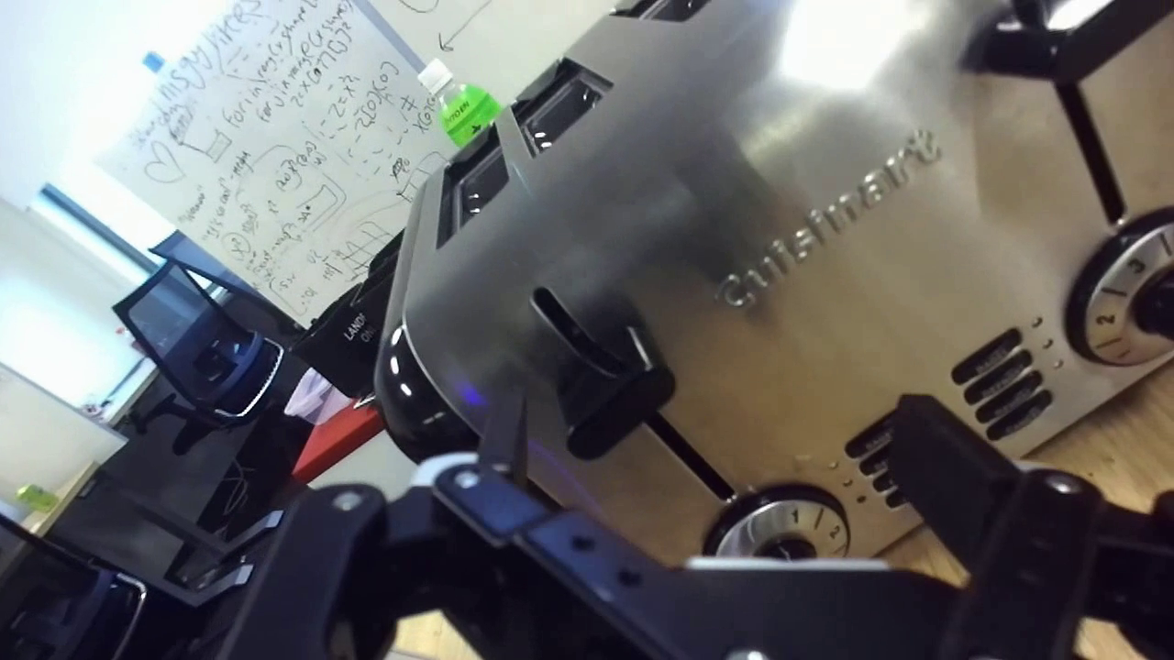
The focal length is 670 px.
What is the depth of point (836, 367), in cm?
19.5
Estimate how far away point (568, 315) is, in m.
0.188
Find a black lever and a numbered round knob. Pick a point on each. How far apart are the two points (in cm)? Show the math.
Black lever: at (618, 404), depth: about 17.7 cm
Numbered round knob: at (779, 523), depth: about 21.5 cm
Offset in the image plane: about 6.8 cm
Depth offset = 21.5 - 17.7 = 3.8 cm
Distance = sqrt(offset in the image plane^2 + depth offset^2) = sqrt(6.8^2 + 3.8^2) = 7.8 cm
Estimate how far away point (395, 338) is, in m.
0.215
